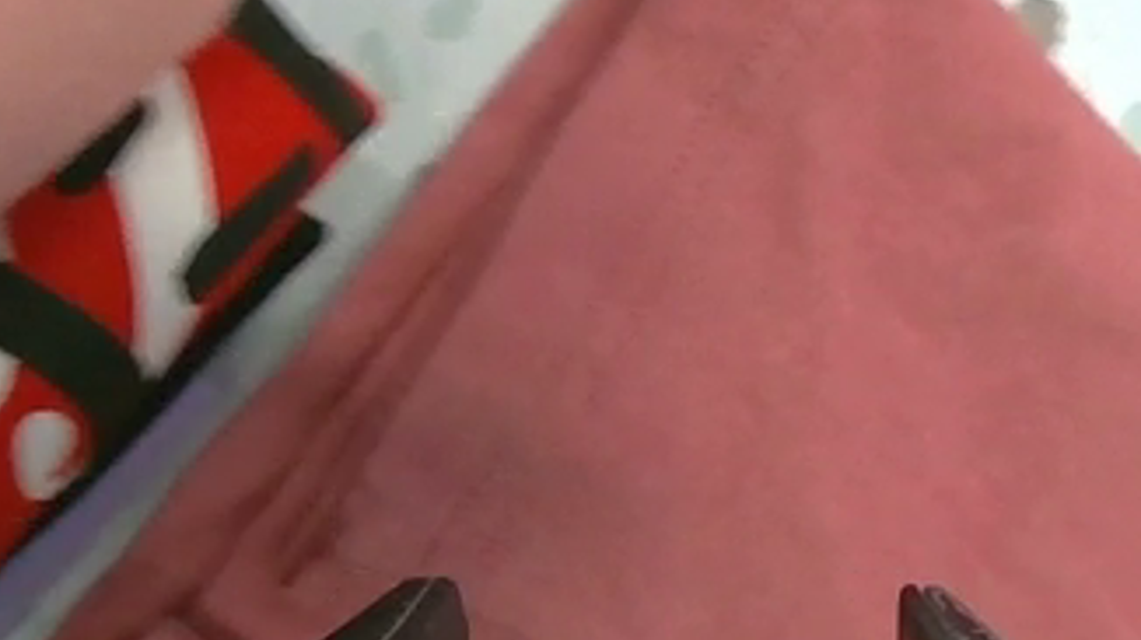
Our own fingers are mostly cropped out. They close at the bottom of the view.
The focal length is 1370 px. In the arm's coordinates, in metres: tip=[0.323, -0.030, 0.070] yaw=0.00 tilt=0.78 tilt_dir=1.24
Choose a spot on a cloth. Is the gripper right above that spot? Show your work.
Cloth: pixel (785, 309)
Spot straight below the gripper: (570, 513)
Offset right in the image ≈ 0.034 m
Offset up in the image ≈ 0.030 m
Image right, in the arm's axes = (cos(yaw), sin(yaw)) = (cos(0.00), sin(0.00)) = (1.000, 0.000)
Image up, in the arm's axes = (-sin(yaw), cos(yaw)) = (0.000, 1.000)
Move = offset right · image right + offset up · image up = 0.034 · (1.000, 0.000) + 0.030 · (0.000, 1.000) = (0.034, 0.030) m
Goal = tip + move = (0.323, -0.030) + (0.034, 0.030) = (0.357, 0.000) m
Distance to move = √(0.034² + 0.030²) = 0.045 m
Lined up (within 0.02 m)? 0.045 ≥ 0.02, so no
